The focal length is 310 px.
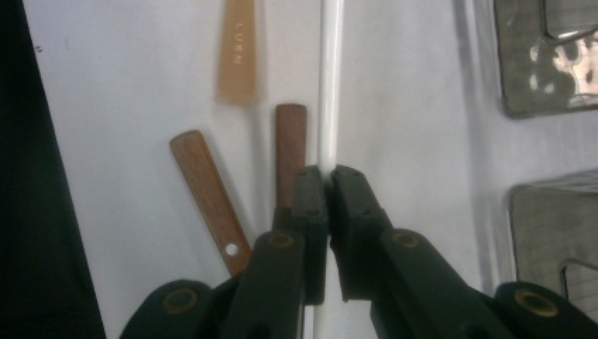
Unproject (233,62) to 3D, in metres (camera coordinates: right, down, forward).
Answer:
(-0.031, -0.050, 0.143)

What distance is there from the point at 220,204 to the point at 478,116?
0.516 ft

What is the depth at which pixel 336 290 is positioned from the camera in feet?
0.575

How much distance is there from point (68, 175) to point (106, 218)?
0.027 metres

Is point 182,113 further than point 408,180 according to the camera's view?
No

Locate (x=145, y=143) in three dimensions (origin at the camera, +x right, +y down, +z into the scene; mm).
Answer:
(-77, -13, 155)

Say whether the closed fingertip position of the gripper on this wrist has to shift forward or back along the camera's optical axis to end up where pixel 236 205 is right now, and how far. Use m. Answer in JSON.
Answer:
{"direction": "forward", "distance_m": 0.052}

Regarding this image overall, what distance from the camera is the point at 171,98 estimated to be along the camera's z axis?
0.510 ft

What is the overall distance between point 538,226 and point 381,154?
0.311ft

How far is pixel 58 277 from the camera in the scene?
161mm

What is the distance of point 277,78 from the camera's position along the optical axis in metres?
0.163

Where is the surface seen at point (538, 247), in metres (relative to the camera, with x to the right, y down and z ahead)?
(0.135, 0.044, 0.171)

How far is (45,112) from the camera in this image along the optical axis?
0.148m

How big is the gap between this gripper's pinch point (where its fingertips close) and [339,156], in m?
0.062

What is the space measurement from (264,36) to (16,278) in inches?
7.14

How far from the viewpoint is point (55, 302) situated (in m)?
0.163

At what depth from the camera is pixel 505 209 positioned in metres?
0.189

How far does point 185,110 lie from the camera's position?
15.7cm

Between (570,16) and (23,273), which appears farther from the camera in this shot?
(23,273)

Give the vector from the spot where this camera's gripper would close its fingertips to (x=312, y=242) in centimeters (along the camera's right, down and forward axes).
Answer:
(-0.6, 1.0, -4.3)

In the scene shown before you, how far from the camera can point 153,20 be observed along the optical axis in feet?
0.498

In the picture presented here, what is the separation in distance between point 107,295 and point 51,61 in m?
0.119

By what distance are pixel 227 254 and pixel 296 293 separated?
111 millimetres

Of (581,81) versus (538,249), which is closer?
(581,81)

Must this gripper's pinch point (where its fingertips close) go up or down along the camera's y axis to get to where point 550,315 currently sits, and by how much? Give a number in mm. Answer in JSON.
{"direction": "down", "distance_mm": 17}
